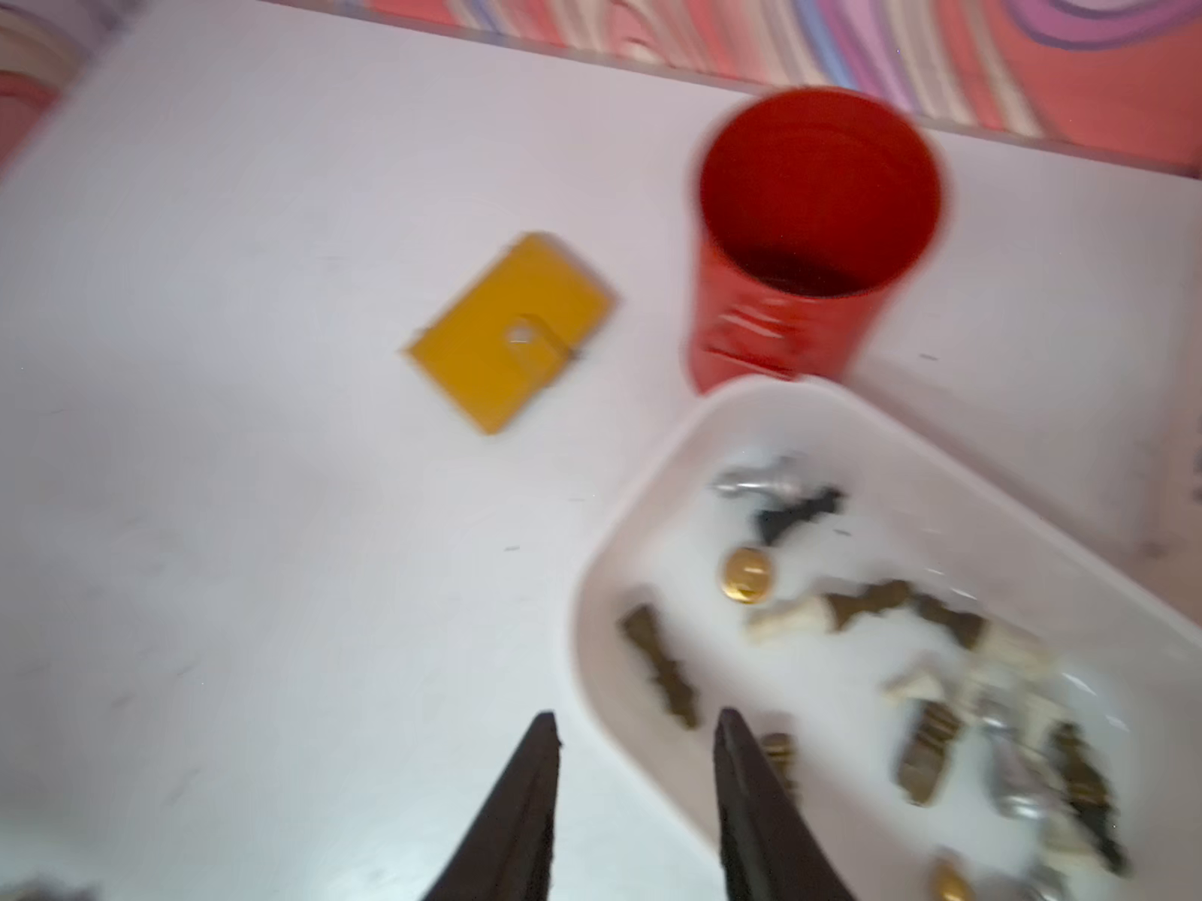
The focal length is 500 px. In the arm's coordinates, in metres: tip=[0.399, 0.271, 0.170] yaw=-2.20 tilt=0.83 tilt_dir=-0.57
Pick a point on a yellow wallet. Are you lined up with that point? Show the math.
Yellow wallet: pixel (496, 348)
Where the gripper would land if lowered straight down: (663, 689)
Gap right in the picture: about -0.097 m
Gap up in the picture: about 0.171 m
Picture right, in the arm's axes = (cos(yaw), sin(yaw)) = (cos(-2.20), sin(-2.20)) = (-0.589, -0.808)
Picture up, in the arm's axes = (-sin(yaw), cos(yaw)) = (0.808, -0.589)
Move = gap right * picture right + gap up * picture up = -0.097 * (-0.589, -0.808) + 0.171 * (0.808, -0.589) = (0.195, -0.022) m
New position = tip + move = (0.399, 0.271) + (0.195, -0.022) = (0.594, 0.249) m
Length of the move = sqrt(0.195^2 + (-0.022)^2) = 0.196 m
Lined up (within 0.02 m)? 0.196 >= 0.02, so no
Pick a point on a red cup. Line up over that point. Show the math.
Red cup: pixel (822, 195)
Where the gripper would land if lowered straight down: (663, 689)
Gap right in the picture: about 0.075 m
Gap up in the picture: about 0.197 m
Picture right, in the arm's axes = (cos(yaw), sin(yaw)) = (cos(-2.20), sin(-2.20)) = (-0.589, -0.808)
Picture up, in the arm's axes = (-sin(yaw), cos(yaw)) = (0.808, -0.589)
Move = gap right * picture right + gap up * picture up = 0.075 * (-0.589, -0.808) + 0.197 * (0.808, -0.589) = (0.115, -0.177) m
New position = tip + move = (0.399, 0.271) + (0.115, -0.177) = (0.514, 0.094) m
Length of the move = sqrt(0.115^2 + (-0.177)^2) = 0.211 m
Already lined up (within 0.02 m)? 0.211 >= 0.02, so no
